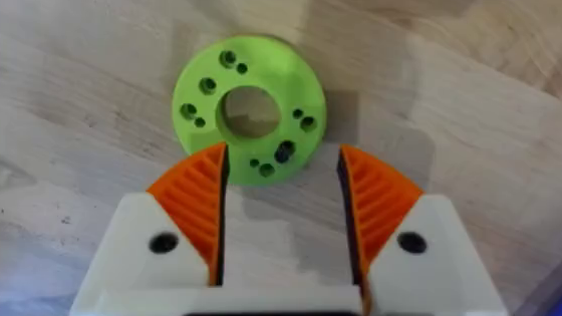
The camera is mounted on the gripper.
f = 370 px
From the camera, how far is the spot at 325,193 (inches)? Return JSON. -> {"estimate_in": 9.8}
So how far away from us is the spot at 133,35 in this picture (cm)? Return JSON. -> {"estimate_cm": 21.3}
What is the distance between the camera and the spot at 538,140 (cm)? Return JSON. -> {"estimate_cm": 22.9}
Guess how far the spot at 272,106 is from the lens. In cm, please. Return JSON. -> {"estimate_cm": 22.6}
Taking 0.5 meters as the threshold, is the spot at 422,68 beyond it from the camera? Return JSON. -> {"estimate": false}
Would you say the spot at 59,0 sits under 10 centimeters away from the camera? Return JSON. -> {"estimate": false}
